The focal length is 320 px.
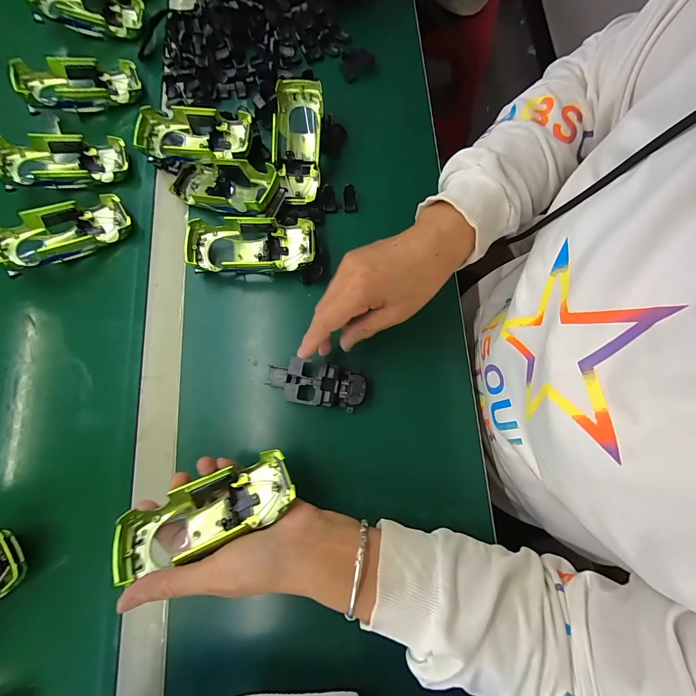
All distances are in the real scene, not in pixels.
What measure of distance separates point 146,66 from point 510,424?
63.8cm

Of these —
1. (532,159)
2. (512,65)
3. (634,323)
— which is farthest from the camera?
(512,65)

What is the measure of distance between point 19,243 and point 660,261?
564mm

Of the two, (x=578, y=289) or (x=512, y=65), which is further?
(x=512, y=65)

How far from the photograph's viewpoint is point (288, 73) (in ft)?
1.36

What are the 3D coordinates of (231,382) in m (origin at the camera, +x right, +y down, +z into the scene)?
(-0.120, 0.036, 0.333)

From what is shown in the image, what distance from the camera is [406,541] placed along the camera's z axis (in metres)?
0.25

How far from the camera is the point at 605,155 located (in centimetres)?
21.5

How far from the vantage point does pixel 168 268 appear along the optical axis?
0.37m

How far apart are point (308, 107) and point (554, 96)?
25.7 centimetres

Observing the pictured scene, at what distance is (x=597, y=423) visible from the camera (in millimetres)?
189

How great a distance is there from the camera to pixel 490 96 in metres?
1.34

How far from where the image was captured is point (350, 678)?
0.29m

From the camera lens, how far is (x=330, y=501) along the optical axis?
30.9 centimetres

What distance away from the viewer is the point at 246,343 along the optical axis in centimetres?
34.2

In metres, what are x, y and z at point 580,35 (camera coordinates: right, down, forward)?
(1.074, -1.441, 1.492)

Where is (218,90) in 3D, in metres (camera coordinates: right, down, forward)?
(-0.163, -0.325, 0.408)

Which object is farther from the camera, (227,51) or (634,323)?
(227,51)

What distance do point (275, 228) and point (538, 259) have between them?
253mm

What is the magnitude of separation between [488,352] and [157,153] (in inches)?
17.21

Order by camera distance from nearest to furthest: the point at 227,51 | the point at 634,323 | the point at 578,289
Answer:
1. the point at 634,323
2. the point at 578,289
3. the point at 227,51

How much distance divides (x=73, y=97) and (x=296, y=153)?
289 mm
